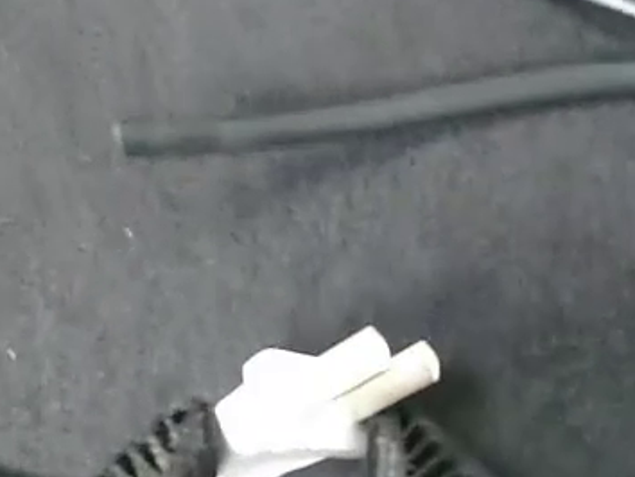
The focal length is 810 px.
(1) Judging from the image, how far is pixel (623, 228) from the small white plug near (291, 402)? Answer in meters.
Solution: about 0.051m
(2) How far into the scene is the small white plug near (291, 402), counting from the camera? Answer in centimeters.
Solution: about 11.5cm
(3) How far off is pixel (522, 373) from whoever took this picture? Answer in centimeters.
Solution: about 11.3cm
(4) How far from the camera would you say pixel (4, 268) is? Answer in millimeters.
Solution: about 135mm
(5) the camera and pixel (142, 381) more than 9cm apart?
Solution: yep
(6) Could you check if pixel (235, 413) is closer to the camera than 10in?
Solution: yep
